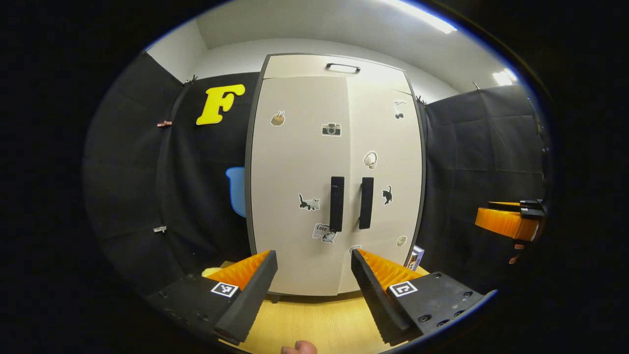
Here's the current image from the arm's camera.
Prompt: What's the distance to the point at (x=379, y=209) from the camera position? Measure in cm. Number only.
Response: 37.2

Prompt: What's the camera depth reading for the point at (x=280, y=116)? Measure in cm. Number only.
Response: 34.8

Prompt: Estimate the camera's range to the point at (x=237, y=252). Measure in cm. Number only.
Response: 78.0

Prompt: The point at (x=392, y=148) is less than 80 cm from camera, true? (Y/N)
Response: Y

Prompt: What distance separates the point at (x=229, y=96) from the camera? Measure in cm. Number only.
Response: 73.6

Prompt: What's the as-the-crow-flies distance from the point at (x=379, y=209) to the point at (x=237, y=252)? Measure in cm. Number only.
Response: 86.7

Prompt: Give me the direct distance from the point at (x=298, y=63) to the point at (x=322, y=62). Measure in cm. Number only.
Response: 7.8

